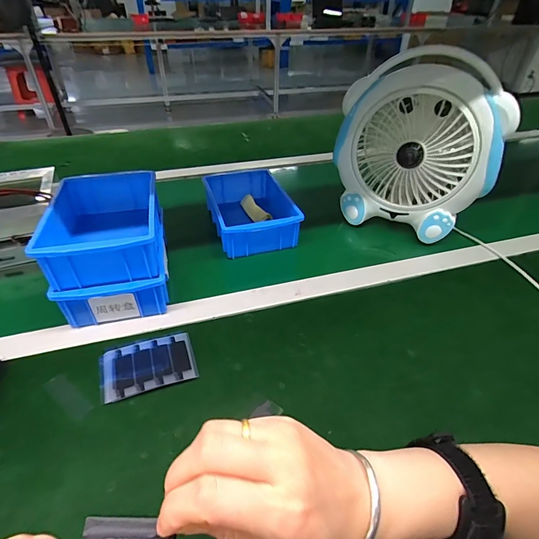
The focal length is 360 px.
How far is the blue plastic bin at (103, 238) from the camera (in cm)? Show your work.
Opposite edges: (25, 249), (164, 248)
True span ≈ 19.1 cm
Apparent span = √((164 - 25)² + (249 - 248)²) = 139 px
Distance = focal length × true span / apparent span = 360 × 19.1 / 139 = 49.5 cm
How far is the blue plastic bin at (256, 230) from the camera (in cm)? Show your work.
Opposite edges: (216, 230), (303, 213)
True span ≈ 16.1 cm
Apparent span = √((303 - 216)² + (230 - 213)²) = 89 px
Distance = focal length × true span / apparent span = 360 × 16.1 / 89 = 65.1 cm
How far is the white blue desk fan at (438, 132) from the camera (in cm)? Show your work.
Opposite edges: (427, 45), (427, 244)
True span ≈ 33.6 cm
Apparent span = 244 - 45 = 199 px
Distance = focal length × true span / apparent span = 360 × 33.6 / 199 = 60.8 cm
